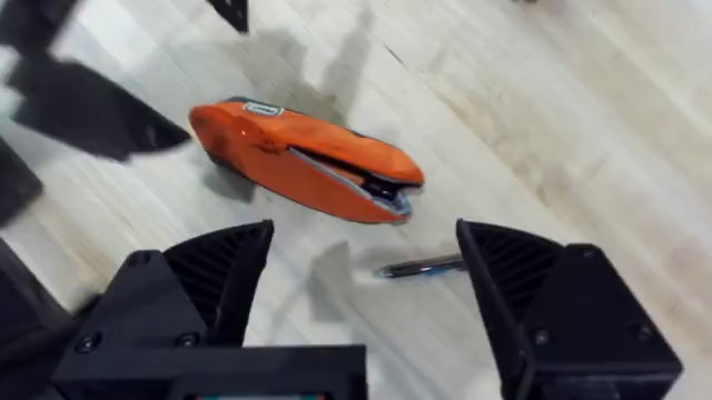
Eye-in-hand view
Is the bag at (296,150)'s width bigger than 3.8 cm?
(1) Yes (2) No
1
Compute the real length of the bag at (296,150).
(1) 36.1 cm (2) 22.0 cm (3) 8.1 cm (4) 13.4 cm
2
